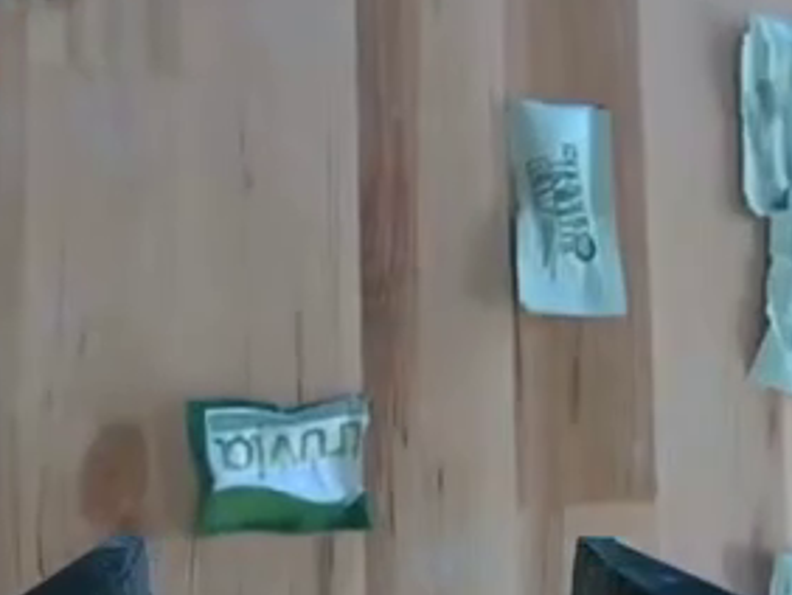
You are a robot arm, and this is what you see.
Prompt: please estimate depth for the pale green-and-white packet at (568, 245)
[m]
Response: 0.256 meters

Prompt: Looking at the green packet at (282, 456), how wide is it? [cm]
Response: 4.4 centimeters

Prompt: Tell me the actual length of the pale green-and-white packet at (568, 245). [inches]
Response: 2.4 inches

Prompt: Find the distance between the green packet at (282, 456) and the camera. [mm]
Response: 234 millimeters

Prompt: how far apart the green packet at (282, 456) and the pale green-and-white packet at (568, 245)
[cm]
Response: 10.2 centimeters

